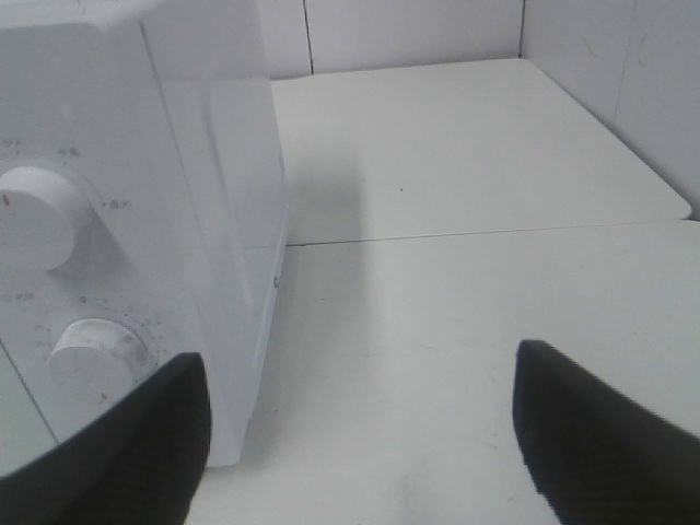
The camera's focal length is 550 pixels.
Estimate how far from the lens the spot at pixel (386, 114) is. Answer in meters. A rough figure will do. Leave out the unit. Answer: 0.78
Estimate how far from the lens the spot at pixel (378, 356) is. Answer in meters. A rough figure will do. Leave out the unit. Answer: 0.39
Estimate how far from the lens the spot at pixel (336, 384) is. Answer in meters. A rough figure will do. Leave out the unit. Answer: 0.37
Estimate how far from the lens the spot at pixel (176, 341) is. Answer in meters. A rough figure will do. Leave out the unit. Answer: 0.25
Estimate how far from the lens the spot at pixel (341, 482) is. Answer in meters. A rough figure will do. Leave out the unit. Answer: 0.31
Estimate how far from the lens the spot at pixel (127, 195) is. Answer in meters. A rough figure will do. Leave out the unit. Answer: 0.21
